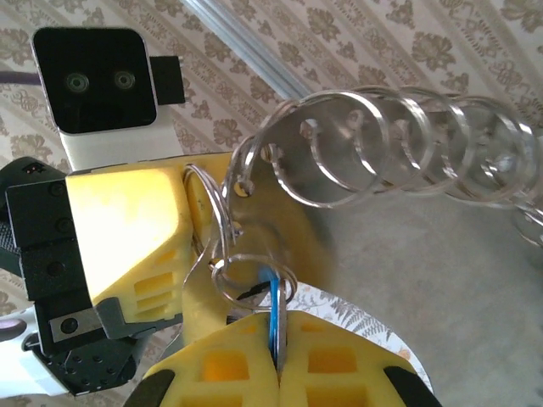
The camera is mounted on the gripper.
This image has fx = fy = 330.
Tell me the distance between point (142, 267) and point (163, 225). In cm, please. Digits only.
1.3
Calculate the distance from point (215, 214) to point (193, 95). In cm, please. Digits only.
72.4
how far apart point (528, 91) and point (137, 230)
In cm, please. Digits only.
54.6
Tell me if point (142, 267) is farther away than point (528, 91). Answer yes or no.
no
